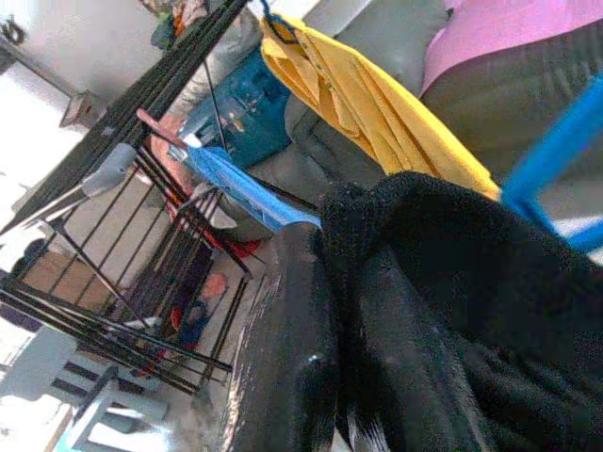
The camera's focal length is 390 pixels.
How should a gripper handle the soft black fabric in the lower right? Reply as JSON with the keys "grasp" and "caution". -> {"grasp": "pinch a fold of the fabric gently", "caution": "lift slowly so it does not snag or slip"}
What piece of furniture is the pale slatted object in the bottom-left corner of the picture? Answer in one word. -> Chair
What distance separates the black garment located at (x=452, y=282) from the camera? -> About 105 mm.
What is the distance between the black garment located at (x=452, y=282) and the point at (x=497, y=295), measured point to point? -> That's roughly 14 mm.
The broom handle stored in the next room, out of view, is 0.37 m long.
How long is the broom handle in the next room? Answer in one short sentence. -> The broom handle is 0.37 m long.
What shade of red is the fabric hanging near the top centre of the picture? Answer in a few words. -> It's yellow, not red.
